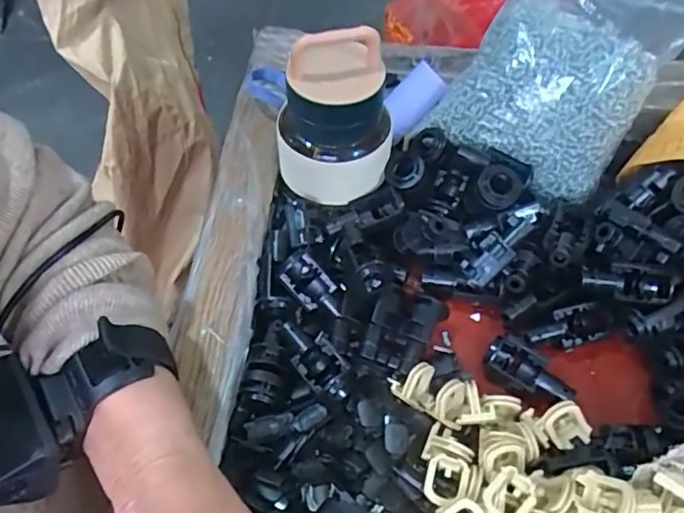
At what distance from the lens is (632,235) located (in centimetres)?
35.8

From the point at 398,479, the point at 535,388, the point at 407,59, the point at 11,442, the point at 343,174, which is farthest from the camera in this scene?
the point at 407,59

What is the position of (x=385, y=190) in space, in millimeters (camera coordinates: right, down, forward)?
(30, -45, 384)

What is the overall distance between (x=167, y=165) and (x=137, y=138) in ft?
0.266

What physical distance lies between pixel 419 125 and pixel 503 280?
0.140 metres

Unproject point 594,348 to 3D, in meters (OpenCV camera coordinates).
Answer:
(0.161, 0.059, 0.358)

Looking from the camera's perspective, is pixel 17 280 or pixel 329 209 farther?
pixel 329 209

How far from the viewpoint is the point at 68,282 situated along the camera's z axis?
286 millimetres

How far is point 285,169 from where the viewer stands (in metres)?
0.387

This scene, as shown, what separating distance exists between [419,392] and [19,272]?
0.758 ft

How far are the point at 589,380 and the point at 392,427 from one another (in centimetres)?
13.0

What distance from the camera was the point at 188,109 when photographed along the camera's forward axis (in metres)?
0.854

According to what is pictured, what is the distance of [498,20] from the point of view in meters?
0.392

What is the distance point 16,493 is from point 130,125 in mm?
627

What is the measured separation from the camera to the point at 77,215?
0.314 meters

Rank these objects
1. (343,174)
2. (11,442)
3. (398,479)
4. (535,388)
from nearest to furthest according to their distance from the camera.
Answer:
1. (11,442)
2. (398,479)
3. (535,388)
4. (343,174)

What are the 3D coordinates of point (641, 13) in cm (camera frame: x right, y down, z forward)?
(20.5, -16.6, 38.4)

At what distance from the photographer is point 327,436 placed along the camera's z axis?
31.5cm

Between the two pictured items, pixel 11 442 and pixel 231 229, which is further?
pixel 231 229

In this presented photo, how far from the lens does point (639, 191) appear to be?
1.235ft

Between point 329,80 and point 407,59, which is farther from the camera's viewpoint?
point 407,59

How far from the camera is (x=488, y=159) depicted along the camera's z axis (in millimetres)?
385

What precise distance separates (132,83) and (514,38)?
1.834 ft
